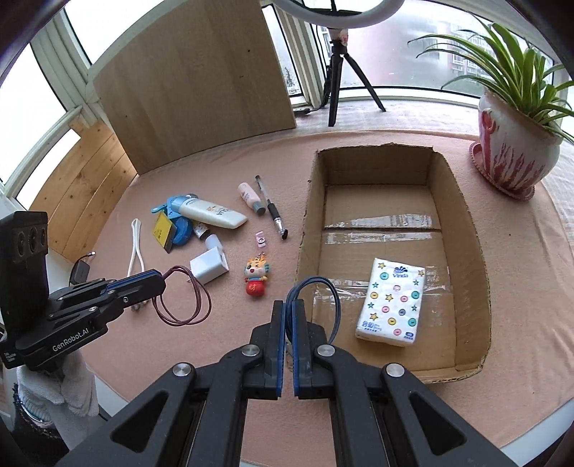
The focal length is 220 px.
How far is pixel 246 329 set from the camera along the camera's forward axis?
9.46 inches

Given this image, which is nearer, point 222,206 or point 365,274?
point 365,274

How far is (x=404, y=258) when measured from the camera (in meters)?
0.226

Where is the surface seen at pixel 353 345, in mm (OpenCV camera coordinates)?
(64, 93, 195)

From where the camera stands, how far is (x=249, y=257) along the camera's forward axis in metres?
0.291

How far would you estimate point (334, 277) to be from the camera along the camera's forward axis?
0.239 metres

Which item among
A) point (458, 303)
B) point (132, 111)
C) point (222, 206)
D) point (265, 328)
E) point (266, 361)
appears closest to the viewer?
point (266, 361)

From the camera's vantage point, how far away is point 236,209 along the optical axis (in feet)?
1.138

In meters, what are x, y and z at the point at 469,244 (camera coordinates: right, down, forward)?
(0.178, -0.005, 0.163)

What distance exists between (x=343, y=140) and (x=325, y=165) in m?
0.135

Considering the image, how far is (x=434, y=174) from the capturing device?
0.233m

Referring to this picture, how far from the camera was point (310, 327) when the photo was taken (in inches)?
3.75

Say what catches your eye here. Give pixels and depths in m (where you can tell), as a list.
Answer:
- cardboard box (309, 201): 0.227 m
- dark blue hair tie (335, 305)
- potted plant (517, 144)
- tissue pack (391, 302): 0.176 m
- maroon hair tie (201, 305)

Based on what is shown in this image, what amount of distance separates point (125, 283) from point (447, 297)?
0.297 meters

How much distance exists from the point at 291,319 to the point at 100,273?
542 millimetres

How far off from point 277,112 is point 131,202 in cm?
46.7

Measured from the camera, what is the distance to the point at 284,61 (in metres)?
0.419
